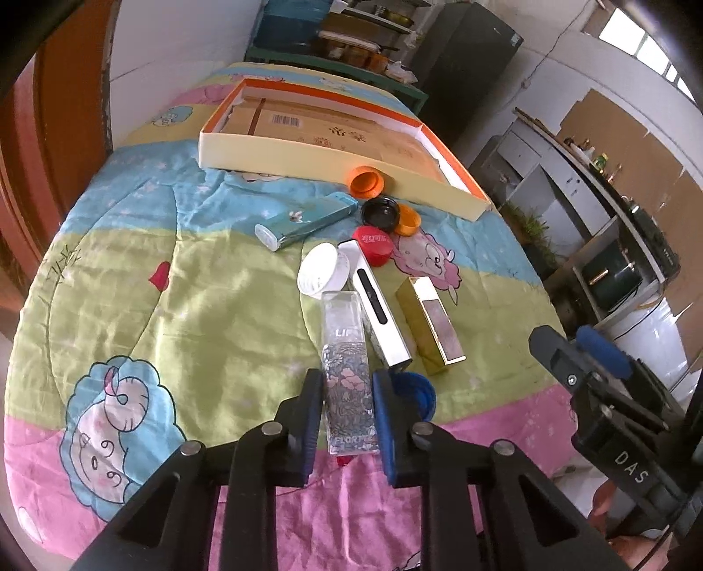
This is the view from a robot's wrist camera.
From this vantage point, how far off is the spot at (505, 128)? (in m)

1.557 m

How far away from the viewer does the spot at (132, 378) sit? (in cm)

9.2 cm

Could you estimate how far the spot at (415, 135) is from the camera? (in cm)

37.9 cm

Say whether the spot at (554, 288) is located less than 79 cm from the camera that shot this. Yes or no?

no

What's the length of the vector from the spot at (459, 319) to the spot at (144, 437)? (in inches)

8.0 in

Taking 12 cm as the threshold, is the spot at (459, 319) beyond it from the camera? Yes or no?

yes

